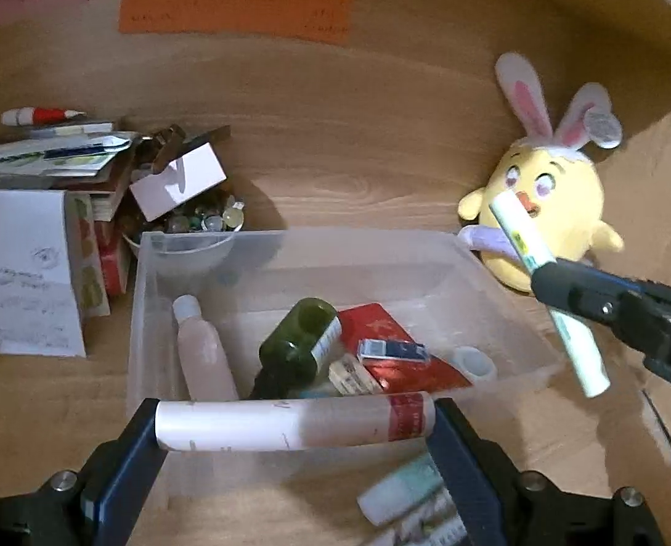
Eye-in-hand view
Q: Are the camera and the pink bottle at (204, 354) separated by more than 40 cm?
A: No
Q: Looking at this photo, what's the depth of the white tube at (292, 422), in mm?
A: About 98 mm
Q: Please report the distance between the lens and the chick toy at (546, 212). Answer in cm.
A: About 35.3 cm
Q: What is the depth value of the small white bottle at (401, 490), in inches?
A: About 7.6 in
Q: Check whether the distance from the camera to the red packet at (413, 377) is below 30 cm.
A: Yes
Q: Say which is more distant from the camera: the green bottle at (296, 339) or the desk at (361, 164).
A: The desk
